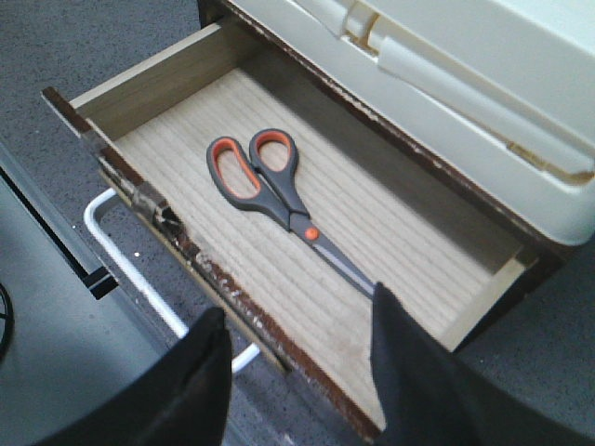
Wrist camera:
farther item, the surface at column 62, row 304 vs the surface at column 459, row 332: The surface at column 62, row 304.
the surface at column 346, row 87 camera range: 320 millimetres.
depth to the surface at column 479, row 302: 271 millimetres.
